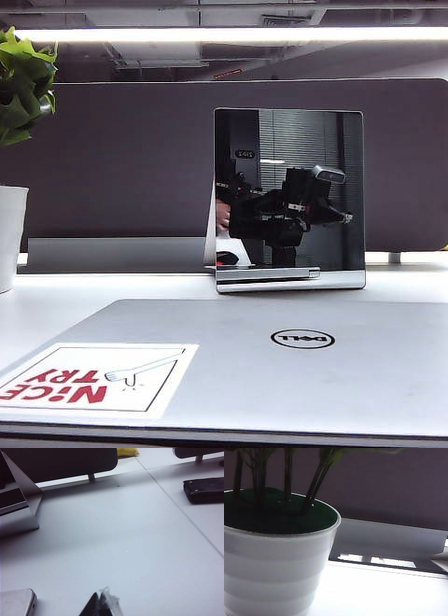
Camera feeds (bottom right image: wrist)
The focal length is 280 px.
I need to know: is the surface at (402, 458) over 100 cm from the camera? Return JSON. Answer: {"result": false}
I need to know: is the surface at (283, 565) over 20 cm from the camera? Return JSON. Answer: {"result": true}
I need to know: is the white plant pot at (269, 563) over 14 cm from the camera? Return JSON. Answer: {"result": true}
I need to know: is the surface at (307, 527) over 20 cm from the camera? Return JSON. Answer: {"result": true}
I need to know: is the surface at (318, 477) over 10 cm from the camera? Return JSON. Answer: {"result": true}
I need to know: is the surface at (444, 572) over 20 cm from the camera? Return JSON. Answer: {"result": true}
